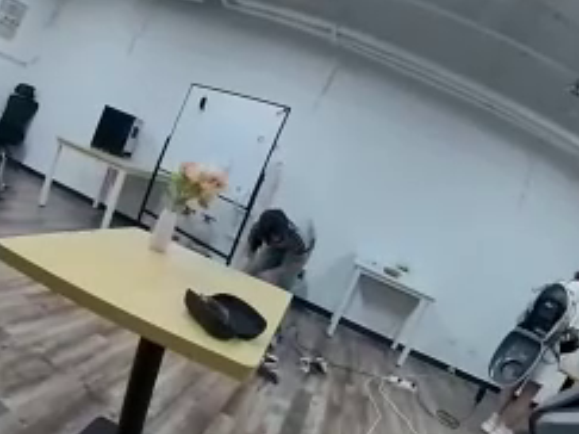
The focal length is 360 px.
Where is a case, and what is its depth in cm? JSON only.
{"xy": [220, 315], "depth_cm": 69.2}
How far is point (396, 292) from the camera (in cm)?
397.4
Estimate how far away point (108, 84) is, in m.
4.079
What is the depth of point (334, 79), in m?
3.839
